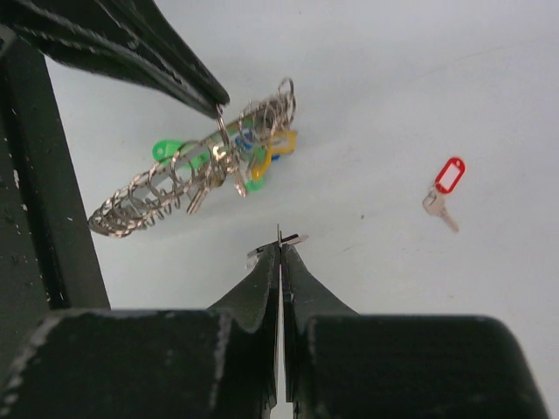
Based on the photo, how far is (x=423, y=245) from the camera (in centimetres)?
36.3

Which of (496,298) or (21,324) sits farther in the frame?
(496,298)

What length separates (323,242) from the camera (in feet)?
1.11

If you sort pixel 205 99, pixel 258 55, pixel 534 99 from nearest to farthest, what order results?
1. pixel 205 99
2. pixel 258 55
3. pixel 534 99

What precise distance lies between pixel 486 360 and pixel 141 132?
0.32 metres

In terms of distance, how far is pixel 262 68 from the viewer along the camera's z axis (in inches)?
13.27

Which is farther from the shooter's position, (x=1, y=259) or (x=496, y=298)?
(x=496, y=298)

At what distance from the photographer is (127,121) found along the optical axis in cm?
30.4

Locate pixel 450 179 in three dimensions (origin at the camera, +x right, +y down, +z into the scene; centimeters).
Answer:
(18.4, -3.6, 37.5)

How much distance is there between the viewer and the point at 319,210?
0.34 metres

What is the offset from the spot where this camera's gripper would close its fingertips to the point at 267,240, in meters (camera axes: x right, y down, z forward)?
(-0.014, 0.010, 0.175)

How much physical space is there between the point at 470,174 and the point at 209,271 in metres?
0.31

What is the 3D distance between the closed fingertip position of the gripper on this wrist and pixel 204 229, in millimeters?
177

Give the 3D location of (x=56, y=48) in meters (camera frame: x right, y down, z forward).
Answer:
(-0.098, -0.070, 0.145)

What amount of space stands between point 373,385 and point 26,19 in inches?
6.57

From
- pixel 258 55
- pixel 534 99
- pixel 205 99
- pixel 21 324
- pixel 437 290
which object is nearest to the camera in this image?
pixel 205 99

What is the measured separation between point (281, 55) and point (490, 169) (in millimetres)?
270

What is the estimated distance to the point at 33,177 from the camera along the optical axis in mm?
287

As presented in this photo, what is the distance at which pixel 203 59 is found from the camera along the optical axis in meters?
0.32

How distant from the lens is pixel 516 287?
38.7cm

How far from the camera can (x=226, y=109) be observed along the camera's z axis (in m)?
0.33

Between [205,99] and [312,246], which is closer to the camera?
[205,99]

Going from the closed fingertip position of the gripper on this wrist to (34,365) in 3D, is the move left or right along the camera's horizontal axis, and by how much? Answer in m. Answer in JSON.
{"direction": "left", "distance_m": 0.022}

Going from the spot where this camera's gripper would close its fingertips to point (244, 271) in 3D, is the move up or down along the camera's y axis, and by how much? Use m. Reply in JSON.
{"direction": "down", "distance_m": 0.038}

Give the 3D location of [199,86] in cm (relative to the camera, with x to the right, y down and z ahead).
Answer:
(-3.5, -5.2, 14.1)

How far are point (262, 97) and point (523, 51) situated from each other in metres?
0.34

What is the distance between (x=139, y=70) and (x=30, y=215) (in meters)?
0.21
